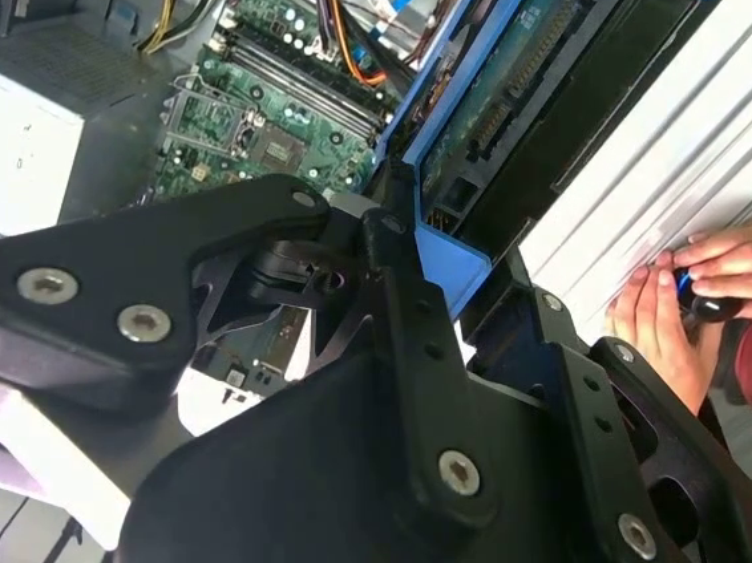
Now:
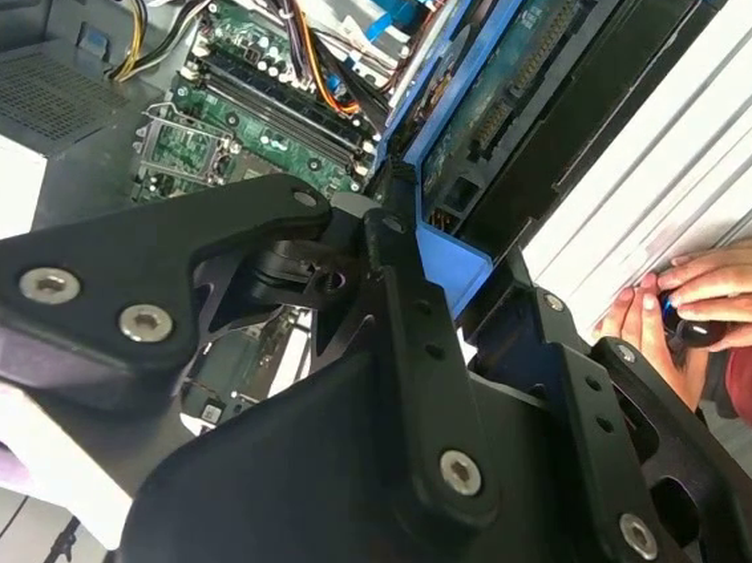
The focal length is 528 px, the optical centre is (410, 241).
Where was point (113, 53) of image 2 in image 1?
[141, 26]
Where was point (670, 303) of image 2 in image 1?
[685, 280]
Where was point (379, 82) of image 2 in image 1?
[401, 56]
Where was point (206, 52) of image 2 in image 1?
[234, 24]
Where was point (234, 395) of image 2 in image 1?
[256, 362]
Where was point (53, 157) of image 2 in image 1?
[89, 118]
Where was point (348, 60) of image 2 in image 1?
[374, 31]
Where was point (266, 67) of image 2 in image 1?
[292, 39]
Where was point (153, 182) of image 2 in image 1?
[178, 154]
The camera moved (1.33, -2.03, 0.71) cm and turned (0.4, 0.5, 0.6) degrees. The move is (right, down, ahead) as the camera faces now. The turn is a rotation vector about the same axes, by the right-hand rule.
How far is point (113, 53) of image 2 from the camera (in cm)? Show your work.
Same point in image 1: (141, 26)
Lens distortion: small
With the camera's turn undone = (141, 26) rotated by (-0.4, -0.5, -0.6) degrees = (134, 32)
Parallax in x = 134 − 113 = 21 px
Pixels from centre = 134 − 410 = -276 px
Depth = (focal length × move right − pixels from centre × move ahead) / parallax = (528 × 1.33 − (-276) × 0.71) / 21 = (702.24 − (-195.96)) / 21 = 898.2 / 21 = 42.8 cm
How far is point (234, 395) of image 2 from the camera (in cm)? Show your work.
Same point in image 1: (256, 362)
Lens distortion: small
With the camera's turn undone = (256, 362) rotated by (-0.4, -0.5, -0.6) degrees = (252, 368)
Parallax in y = 368 − 395 = -27 px
Pixels from centre = 368 − 241 = 127 px
Depth = (focal length × move down − pixels from centre × move ahead) / parallax = (528 × (-2.03) − 127 × 0.71) / (-27) = (-1071.84 − 90.17) / (-27) = -1162.01 / (-27) = 43.0 cm
